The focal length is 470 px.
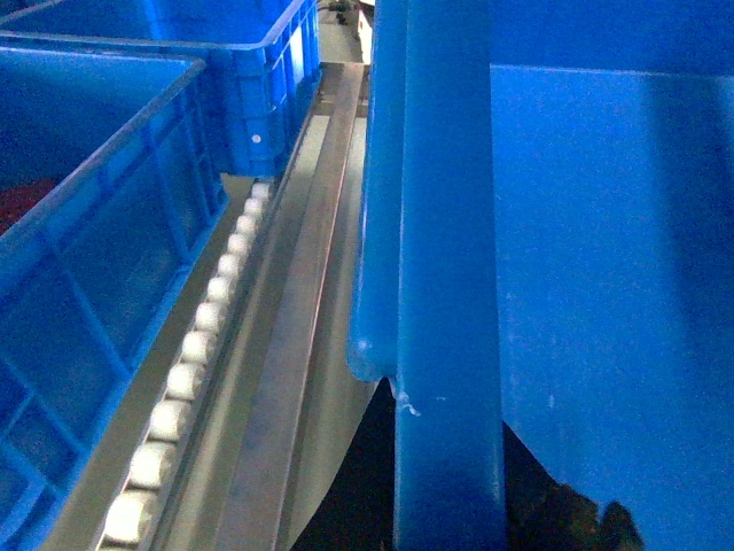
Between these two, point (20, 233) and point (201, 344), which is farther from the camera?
point (201, 344)

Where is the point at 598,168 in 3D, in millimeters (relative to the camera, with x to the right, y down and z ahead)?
(123, -66, 261)

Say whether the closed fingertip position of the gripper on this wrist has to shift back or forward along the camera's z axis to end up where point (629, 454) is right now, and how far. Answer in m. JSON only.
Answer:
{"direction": "forward", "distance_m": 0.110}

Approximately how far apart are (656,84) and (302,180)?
0.451m

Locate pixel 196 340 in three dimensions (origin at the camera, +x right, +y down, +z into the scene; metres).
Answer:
(-0.168, 0.050, 0.426)

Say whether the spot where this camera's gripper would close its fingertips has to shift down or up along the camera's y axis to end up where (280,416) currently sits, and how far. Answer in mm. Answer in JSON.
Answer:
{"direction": "down", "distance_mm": 66}

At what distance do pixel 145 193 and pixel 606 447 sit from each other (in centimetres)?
38.5

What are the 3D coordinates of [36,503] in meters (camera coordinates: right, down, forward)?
(-0.214, 0.136, 0.288)

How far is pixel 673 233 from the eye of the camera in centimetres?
25.1

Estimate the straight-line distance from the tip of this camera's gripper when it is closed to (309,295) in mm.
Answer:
311

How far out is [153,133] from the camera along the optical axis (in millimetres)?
392

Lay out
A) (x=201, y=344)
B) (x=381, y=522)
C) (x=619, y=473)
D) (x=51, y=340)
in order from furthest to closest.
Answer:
(x=201, y=344) → (x=51, y=340) → (x=619, y=473) → (x=381, y=522)

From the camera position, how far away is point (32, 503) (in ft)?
0.939

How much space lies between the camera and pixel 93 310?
335mm

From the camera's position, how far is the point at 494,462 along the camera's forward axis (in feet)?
0.213

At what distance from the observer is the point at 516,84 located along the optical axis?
28.2 centimetres

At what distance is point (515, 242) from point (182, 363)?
0.317 meters

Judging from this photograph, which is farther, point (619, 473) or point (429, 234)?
point (619, 473)

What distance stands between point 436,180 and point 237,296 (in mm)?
440

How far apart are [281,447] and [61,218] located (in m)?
0.203

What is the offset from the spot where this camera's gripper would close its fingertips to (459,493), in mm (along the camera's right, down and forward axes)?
(3, 7, -34)

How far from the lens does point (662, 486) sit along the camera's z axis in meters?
0.204

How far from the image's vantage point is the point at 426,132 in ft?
0.259

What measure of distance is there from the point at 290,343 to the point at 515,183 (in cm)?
20.6

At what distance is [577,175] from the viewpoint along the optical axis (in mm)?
259

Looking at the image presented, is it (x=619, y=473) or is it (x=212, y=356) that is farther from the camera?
(x=212, y=356)

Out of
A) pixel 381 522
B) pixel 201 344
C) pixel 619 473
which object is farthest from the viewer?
pixel 201 344
